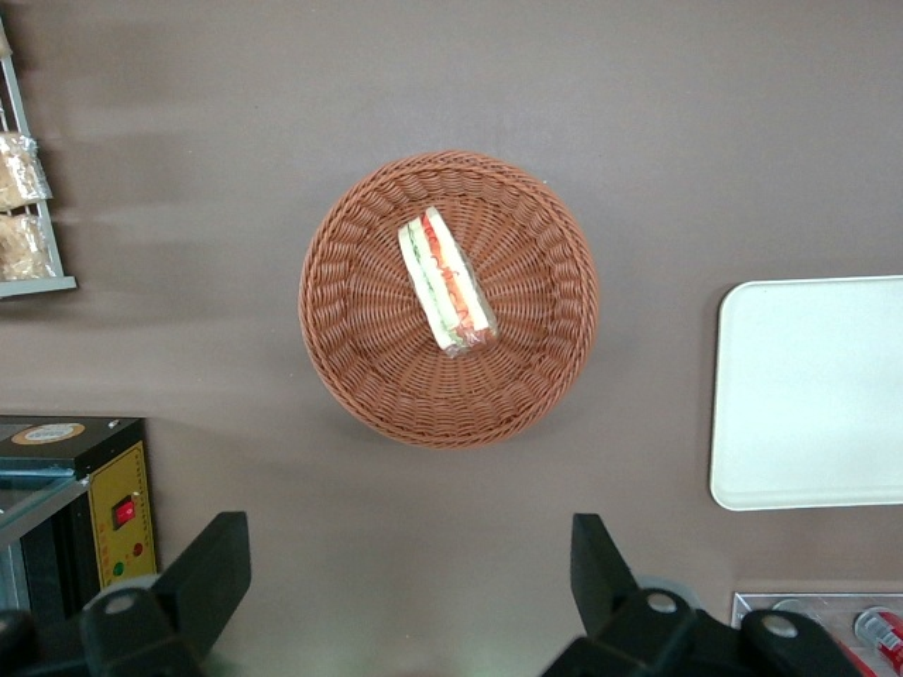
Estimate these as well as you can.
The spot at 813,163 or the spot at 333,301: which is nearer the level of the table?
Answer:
spot at 813,163
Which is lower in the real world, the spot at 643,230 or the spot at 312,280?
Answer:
spot at 643,230
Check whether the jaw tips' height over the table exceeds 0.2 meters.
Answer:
Yep
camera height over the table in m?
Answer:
0.589
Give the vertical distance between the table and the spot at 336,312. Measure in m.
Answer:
0.023
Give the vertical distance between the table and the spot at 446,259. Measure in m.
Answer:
0.083
